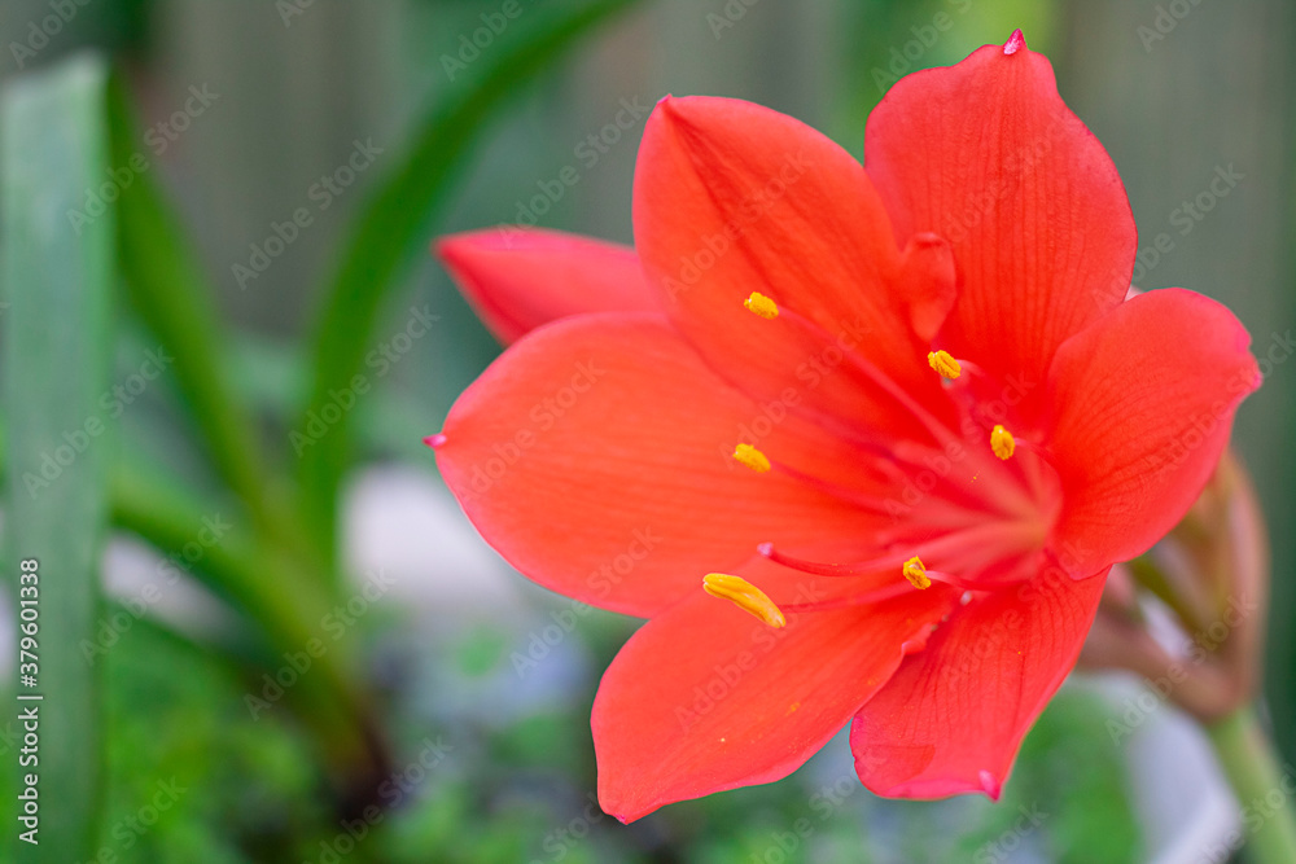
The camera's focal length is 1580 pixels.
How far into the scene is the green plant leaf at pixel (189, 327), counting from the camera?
Looks like 255 millimeters.
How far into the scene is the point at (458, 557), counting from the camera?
Looks like 319 millimeters.
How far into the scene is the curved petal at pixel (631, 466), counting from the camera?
Looks like 176 millimeters.
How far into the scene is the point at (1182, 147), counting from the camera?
Looks like 298 millimeters.
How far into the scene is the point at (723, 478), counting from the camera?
Looks like 180 millimeters.
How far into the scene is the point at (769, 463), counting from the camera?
Looks like 180 millimeters.
